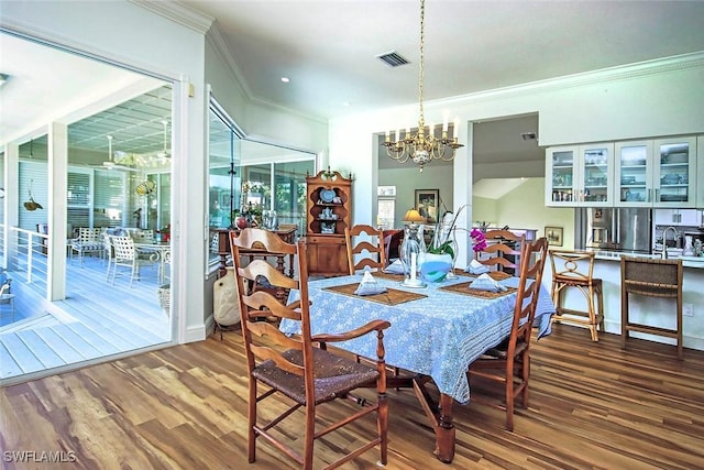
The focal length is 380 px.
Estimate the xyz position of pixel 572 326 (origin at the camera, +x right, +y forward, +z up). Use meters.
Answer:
(2.47, 4.29, -1.02)

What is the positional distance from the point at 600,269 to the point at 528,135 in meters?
3.26

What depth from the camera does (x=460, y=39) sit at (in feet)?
11.4

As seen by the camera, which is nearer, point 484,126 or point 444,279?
point 444,279

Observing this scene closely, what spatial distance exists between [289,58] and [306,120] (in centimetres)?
224

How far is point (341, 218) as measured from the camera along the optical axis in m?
6.18

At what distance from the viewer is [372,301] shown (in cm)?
195

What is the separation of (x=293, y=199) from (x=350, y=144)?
138 cm

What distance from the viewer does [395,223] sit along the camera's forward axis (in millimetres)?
11359

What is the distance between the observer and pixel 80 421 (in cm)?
214

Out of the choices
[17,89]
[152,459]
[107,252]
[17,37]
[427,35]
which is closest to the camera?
[152,459]

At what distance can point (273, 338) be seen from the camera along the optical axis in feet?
5.12

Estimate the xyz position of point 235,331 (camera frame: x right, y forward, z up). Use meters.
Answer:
(-1.17, 3.88, -0.98)

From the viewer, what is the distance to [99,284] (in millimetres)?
5504

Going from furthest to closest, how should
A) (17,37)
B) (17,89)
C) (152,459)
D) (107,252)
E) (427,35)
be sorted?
(107,252)
(17,89)
(427,35)
(17,37)
(152,459)

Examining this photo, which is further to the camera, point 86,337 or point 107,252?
point 107,252

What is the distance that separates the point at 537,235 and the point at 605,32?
7620 mm

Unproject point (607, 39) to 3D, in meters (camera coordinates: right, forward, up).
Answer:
(2.28, 3.42, 1.75)

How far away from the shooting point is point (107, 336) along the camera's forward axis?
3.61 meters

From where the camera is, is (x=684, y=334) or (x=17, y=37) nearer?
(x=17, y=37)

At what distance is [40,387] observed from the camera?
253cm

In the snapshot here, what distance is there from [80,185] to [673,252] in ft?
24.8

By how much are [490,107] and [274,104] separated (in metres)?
3.01
